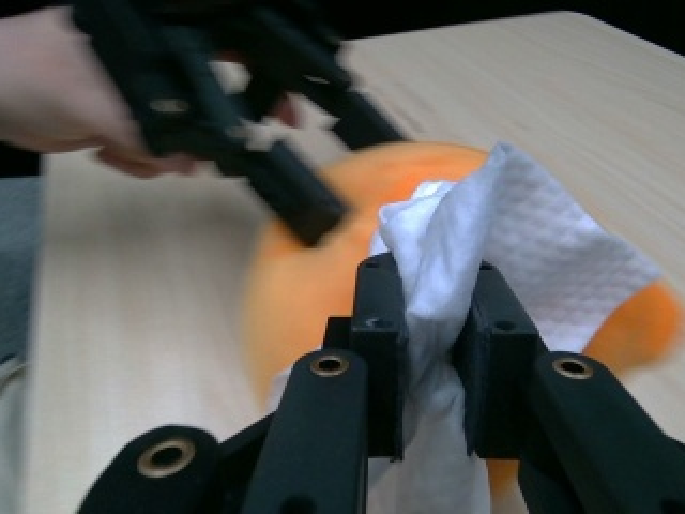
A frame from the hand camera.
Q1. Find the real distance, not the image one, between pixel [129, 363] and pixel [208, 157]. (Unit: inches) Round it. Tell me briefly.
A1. Best guess: 4 inches.

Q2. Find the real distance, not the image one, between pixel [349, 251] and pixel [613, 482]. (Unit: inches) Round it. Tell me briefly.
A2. Best guess: 4 inches.

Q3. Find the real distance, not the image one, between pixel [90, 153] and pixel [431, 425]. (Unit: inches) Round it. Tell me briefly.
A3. Best guess: 14 inches.

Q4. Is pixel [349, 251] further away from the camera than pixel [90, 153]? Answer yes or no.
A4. No.

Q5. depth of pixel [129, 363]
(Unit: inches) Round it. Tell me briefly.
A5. 9 inches or so.

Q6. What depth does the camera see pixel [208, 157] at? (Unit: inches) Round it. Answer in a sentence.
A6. I'd say 6 inches.

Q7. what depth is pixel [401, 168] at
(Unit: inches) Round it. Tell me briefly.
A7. Approximately 6 inches.

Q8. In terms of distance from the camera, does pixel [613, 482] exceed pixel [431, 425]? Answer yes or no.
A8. No.

